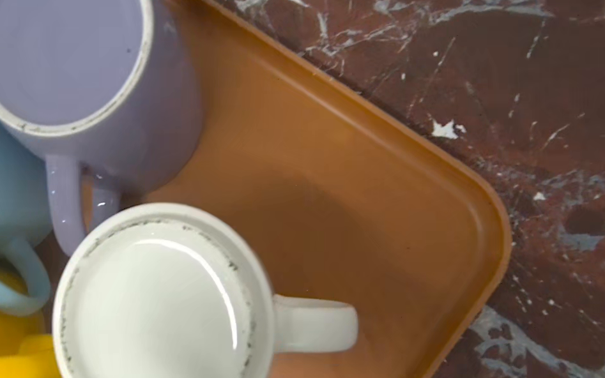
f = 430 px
Of point 471,311 and the white mug near 156,327, the shallower in depth is the white mug near 156,327.
Of point 582,334 and point 252,367, the lower depth value goes to point 252,367.
The Euclidean distance from point 478,325 to the white mug near 156,327 measures 16 cm.
The image puts point 478,325 at a depth of 23 cm.
The nearer to the camera, of point 73,311 and point 604,45, is point 73,311.
The straight-line distance between point 252,367 and point 471,311 is 12 cm.
Straight-line distance, point 604,45 to point 73,311: 27 cm.
